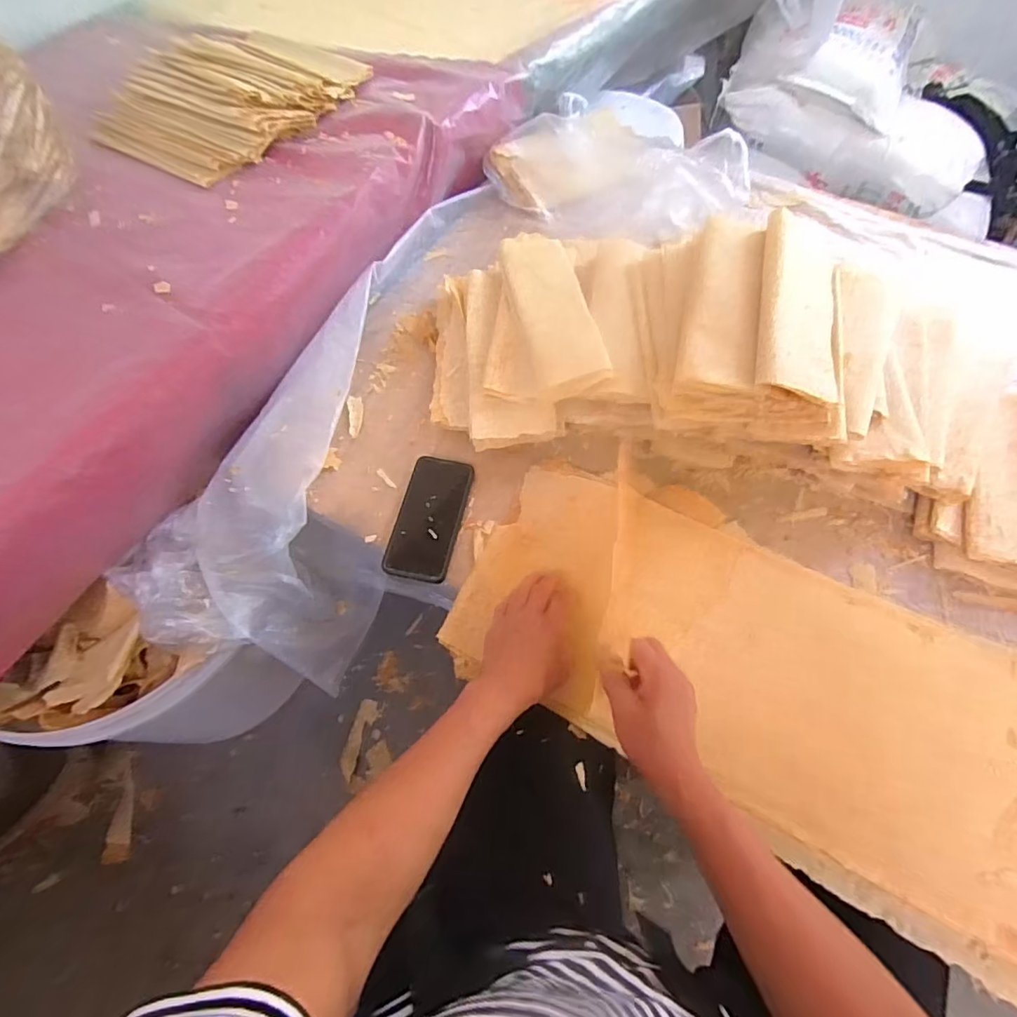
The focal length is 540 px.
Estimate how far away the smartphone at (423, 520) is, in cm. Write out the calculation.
Edges: (447, 460), (411, 580)
True span parallel to the image plane: about 15.7 cm
Span in pixels = sqrt((447 - 411)^2 + (580 - 460)^2) = 125 px
Depth = focal length * true span / span in pixels = 540 * 15.7 / 125 = 67.8 cm
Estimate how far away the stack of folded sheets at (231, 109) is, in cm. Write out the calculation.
Edges: (93, 138), (370, 67)
True span parallel to the image plane: about 44.5 cm
Span in pixels = sqrt((370 - 93)^2 + (138 - 67)^2) = 286 px
Depth = focal length * true span / span in pixels = 540 * 44.5 / 286 = 84.0 cm
